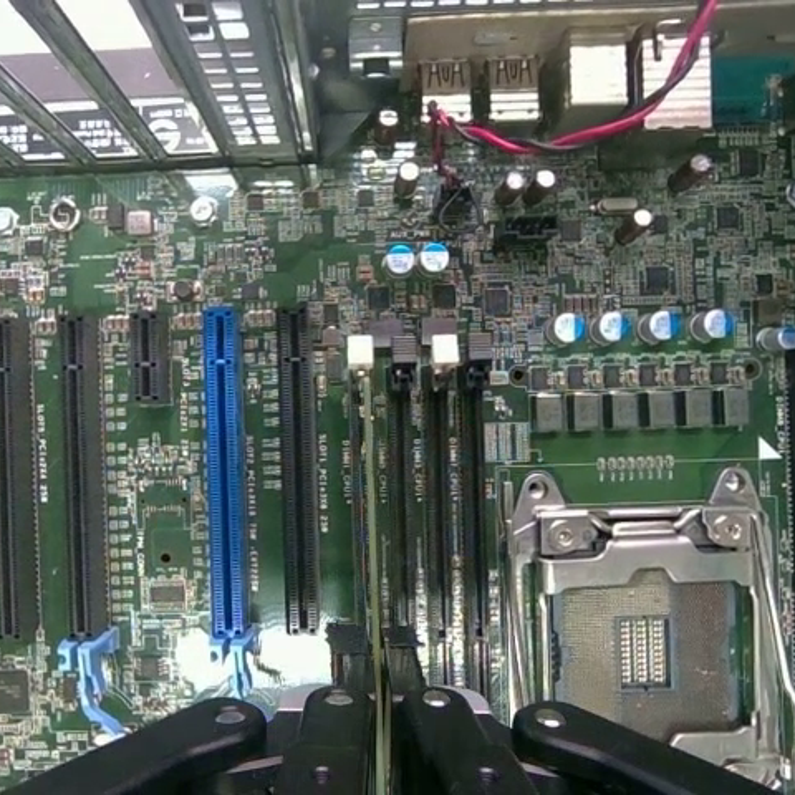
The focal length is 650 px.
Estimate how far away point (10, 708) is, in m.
0.188
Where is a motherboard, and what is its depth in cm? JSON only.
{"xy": [608, 250], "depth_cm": 18.6}
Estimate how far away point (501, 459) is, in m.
0.185
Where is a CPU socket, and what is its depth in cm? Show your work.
Location: (651, 638)
Opposite edges: (509, 632), (779, 625)
Apparent size = sqrt((779 - 509)^2 + (632 - 625)^2) = 270 px
True size: about 7.5 cm
Distance from the camera = focal length * true size / apparent size = 650 * 7.5 / 270 = 18.1 cm
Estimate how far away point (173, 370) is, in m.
0.188
